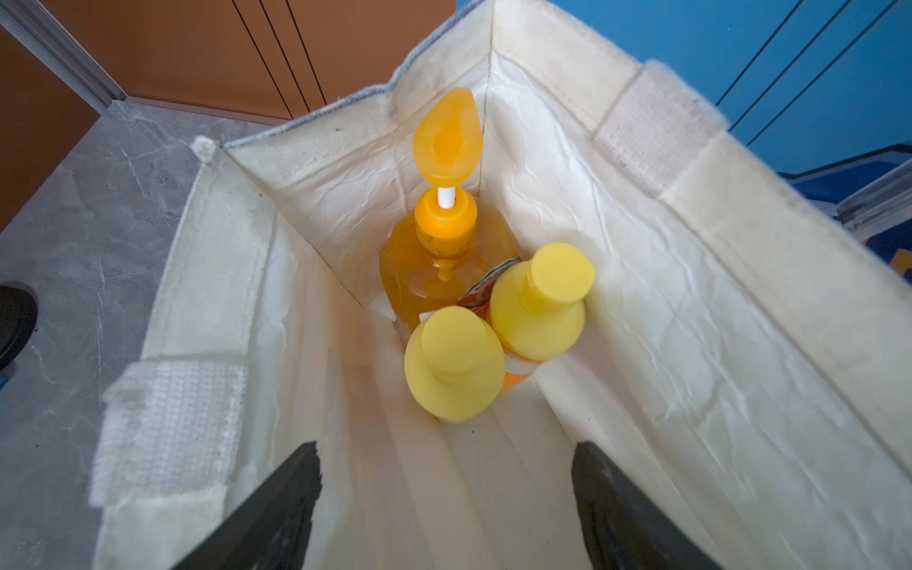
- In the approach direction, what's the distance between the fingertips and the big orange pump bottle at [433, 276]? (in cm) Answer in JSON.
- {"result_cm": 11.5}
